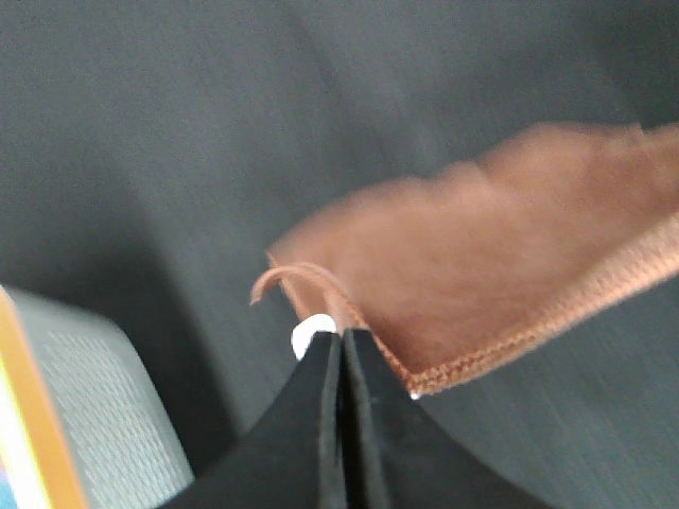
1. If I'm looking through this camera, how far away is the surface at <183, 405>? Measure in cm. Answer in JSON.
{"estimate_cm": 40}
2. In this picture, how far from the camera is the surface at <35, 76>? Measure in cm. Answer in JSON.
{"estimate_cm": 50}
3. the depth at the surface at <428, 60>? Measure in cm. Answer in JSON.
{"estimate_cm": 47}
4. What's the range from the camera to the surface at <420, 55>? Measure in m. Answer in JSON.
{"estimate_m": 0.48}
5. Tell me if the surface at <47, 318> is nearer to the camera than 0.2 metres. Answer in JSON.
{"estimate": false}
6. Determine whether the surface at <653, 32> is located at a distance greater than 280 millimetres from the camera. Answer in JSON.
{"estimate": true}
